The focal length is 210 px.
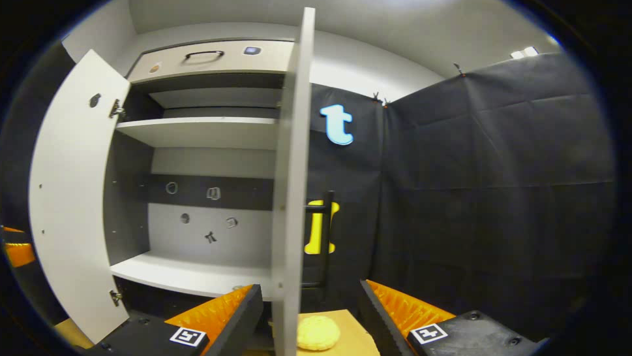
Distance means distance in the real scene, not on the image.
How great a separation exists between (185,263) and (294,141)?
63.1cm

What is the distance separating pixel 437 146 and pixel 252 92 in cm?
84.3

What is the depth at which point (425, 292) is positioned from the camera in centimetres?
74.7

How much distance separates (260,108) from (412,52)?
178.4cm

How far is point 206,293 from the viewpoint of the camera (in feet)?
1.222

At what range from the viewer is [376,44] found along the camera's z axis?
4.957 ft

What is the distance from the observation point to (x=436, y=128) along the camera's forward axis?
88.6 cm

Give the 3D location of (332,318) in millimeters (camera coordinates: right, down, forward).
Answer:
(85, 697, 723)

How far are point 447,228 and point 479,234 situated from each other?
0.530 feet

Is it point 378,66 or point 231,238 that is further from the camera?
point 378,66

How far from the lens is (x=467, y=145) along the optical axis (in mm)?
730

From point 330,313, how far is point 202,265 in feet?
2.053

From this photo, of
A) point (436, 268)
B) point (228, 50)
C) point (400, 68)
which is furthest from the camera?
point (400, 68)

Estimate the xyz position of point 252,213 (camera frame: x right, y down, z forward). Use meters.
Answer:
(-0.212, 0.131, 0.658)

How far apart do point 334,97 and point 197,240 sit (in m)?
1.083

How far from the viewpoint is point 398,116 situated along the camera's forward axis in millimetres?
1116

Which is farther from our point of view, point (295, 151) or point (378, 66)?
point (378, 66)

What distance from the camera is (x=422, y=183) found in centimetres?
92.8

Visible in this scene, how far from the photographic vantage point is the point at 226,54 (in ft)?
1.450

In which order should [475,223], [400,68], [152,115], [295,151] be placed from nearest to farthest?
[295,151], [152,115], [475,223], [400,68]

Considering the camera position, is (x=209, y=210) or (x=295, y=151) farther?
(x=209, y=210)

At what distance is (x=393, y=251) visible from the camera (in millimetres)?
993

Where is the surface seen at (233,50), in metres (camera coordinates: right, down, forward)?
(-0.220, -0.410, 0.448)
